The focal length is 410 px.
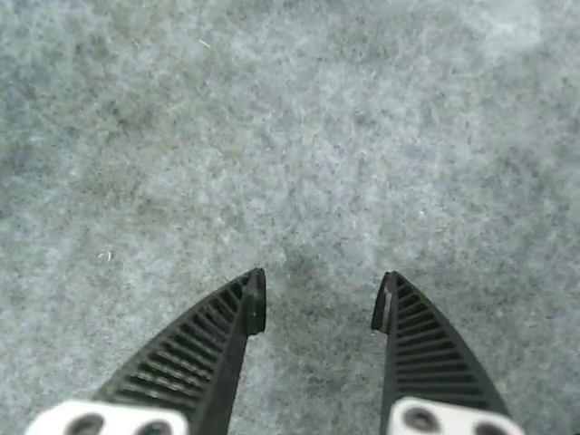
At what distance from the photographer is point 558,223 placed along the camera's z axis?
138 mm

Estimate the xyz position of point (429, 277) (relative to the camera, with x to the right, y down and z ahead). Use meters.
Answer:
(0.043, 0.020, 0.136)

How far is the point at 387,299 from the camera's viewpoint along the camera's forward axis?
4.38 inches

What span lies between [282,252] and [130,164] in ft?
0.197

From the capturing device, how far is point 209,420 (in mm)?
81

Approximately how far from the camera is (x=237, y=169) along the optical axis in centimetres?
14.0

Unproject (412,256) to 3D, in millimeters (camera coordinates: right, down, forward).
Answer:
(38, 13, 137)

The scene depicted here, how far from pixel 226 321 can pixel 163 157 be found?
0.214 feet

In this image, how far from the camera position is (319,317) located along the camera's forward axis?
0.442ft

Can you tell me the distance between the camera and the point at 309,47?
0.473 feet

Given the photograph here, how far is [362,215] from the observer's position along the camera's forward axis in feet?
0.453

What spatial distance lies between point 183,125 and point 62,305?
0.237 ft

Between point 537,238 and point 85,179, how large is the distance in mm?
154

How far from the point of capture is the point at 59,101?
0.142m

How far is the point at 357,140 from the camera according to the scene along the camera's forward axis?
0.140m

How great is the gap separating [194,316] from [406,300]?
5.6 centimetres

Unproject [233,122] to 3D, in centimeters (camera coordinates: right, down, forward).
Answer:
(-2.3, -3.3, 14.1)

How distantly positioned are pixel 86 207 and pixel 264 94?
0.072 m
